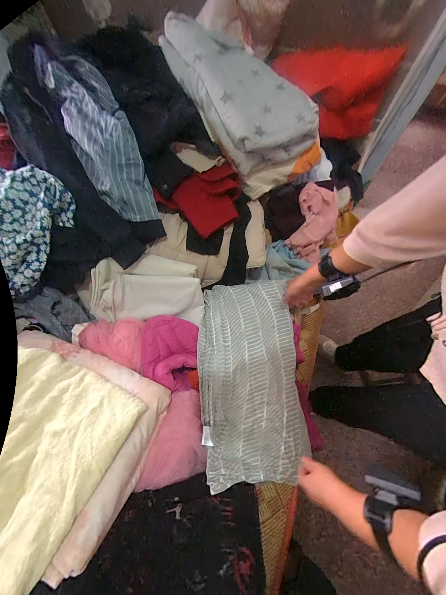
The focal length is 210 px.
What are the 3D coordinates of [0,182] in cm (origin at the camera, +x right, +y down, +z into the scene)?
(-63.2, -32.6, 60.0)

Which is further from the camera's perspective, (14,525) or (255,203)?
(255,203)

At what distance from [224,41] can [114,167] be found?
709mm

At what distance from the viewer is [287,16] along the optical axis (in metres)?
0.731

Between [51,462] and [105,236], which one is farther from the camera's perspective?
[105,236]

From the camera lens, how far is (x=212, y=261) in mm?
667

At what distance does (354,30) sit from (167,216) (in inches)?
33.87

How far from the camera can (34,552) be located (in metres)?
0.310

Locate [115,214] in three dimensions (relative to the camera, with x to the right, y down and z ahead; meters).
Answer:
(-0.290, -0.224, 0.571)

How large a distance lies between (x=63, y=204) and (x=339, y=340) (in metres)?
1.248

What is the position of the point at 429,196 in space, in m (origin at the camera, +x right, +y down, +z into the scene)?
(0.269, -0.132, 0.275)

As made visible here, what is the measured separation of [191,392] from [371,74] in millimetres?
1221

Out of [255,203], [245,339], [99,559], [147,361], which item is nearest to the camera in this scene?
[99,559]

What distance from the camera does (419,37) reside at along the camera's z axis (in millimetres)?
683

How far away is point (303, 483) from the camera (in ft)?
1.308

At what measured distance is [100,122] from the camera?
552 mm

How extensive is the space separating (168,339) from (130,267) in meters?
0.231

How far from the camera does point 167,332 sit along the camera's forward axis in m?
0.603

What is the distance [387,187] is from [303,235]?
1357 millimetres

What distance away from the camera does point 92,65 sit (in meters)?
0.592

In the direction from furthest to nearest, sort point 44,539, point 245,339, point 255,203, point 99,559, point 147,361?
point 255,203, point 245,339, point 147,361, point 99,559, point 44,539

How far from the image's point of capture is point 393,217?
0.334 m

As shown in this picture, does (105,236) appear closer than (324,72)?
Yes
